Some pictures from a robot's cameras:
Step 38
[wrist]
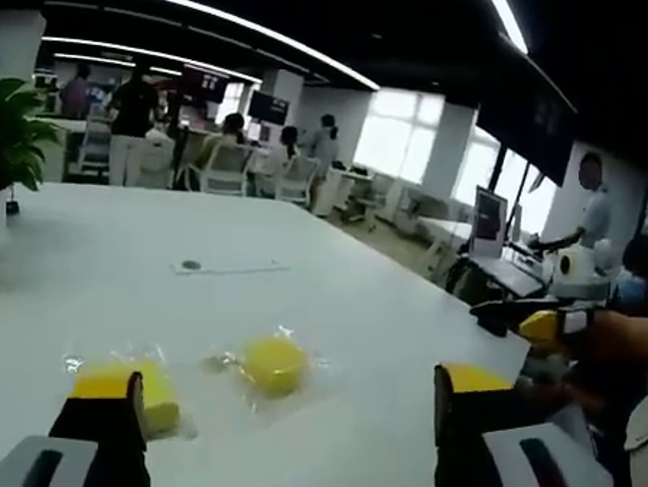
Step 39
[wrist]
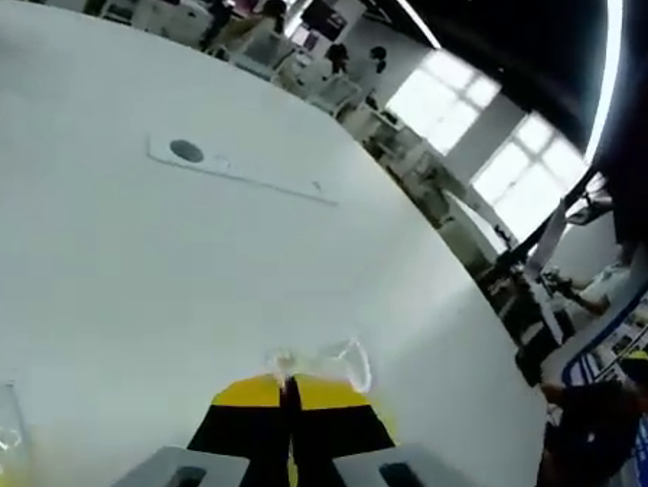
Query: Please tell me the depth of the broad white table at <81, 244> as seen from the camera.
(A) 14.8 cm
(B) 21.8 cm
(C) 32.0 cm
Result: A
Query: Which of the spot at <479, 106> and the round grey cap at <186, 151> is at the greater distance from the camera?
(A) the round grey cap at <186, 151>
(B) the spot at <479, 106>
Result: B
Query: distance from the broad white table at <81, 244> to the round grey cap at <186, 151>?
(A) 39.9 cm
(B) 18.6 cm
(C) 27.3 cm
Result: B
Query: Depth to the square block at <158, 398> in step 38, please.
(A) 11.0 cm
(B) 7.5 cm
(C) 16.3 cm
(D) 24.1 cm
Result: D
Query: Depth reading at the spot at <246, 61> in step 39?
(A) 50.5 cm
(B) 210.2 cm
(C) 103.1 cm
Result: B
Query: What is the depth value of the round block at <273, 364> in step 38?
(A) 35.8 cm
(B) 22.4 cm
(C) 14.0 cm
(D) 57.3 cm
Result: A
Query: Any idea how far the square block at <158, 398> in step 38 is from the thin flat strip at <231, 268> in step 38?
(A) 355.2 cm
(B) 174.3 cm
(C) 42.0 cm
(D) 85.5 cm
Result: C
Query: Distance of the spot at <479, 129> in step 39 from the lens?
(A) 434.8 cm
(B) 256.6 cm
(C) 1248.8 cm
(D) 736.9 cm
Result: A
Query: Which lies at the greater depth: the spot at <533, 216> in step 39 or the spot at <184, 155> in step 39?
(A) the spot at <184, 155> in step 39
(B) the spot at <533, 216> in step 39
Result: B
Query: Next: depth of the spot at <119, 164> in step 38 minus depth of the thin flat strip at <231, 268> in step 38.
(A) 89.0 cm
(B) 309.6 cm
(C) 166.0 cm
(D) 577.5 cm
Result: C
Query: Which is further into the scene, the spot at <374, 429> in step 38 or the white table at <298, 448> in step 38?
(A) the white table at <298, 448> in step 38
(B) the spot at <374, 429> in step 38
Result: B
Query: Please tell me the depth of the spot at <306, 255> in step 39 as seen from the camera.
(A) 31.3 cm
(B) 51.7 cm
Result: A
